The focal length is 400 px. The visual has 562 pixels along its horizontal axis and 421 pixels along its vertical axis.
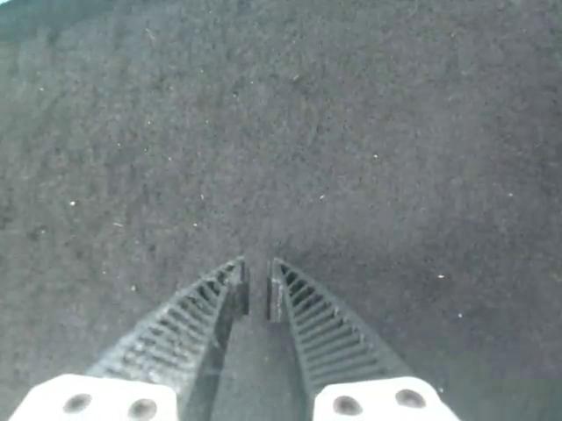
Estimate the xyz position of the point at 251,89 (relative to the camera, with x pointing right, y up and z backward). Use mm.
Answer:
(-10, 47, -158)

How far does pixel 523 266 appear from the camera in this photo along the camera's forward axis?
0.477 ft

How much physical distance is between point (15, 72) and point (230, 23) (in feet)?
0.304

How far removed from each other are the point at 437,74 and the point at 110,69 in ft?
0.427

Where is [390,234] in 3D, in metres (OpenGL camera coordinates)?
(0.043, -0.011, -0.151)

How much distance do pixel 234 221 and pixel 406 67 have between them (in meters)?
0.089

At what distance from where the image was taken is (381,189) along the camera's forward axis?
0.152 metres

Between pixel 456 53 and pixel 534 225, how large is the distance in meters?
0.071

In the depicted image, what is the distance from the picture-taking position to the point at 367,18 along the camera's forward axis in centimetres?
15.6

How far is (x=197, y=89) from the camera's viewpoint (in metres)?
0.160

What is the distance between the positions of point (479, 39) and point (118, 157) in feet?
0.484

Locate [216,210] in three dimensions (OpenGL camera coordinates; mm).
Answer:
(-23, -2, -157)

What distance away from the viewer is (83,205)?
16.2 centimetres

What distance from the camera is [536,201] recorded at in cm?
14.6

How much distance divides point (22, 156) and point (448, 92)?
0.565 ft

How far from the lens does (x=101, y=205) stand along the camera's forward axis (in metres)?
0.161

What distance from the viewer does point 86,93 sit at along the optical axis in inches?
6.46

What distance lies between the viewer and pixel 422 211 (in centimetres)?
15.0
